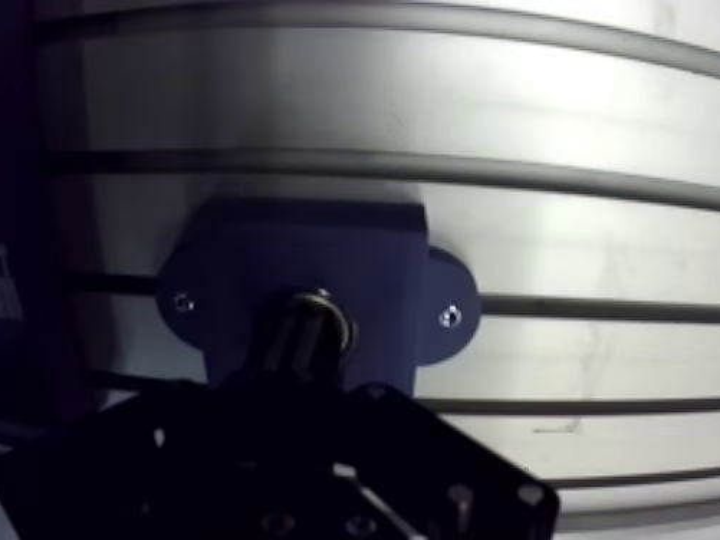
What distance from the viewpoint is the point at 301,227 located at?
165 millimetres

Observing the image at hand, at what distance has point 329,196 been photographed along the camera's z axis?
184 mm

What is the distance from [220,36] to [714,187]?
185 millimetres

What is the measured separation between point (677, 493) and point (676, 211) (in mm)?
169

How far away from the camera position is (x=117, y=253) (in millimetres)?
200

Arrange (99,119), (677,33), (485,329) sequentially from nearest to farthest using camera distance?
(677,33)
(99,119)
(485,329)

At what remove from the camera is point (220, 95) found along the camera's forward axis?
0.171 m

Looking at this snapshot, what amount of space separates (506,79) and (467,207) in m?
0.045

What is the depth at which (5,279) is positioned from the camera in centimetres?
20.0

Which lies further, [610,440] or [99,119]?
[610,440]

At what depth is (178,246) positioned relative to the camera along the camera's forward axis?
0.193m

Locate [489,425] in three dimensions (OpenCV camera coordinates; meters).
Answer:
(0.055, 0.067, 0.226)

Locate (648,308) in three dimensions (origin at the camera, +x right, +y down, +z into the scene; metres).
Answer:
(0.116, 0.015, 0.201)

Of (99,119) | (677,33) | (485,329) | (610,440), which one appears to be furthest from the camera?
(610,440)

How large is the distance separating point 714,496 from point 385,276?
24.3 cm

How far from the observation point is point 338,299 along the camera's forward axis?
0.571 ft

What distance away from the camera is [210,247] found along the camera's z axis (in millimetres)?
168

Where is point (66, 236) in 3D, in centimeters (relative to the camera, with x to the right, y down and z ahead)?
(-11.8, -1.4, 19.8)

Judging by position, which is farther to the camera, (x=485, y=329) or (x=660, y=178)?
(x=485, y=329)

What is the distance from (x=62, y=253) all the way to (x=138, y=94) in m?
0.076

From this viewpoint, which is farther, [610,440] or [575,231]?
[610,440]

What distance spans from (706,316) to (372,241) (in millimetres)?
149

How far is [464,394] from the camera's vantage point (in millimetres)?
218
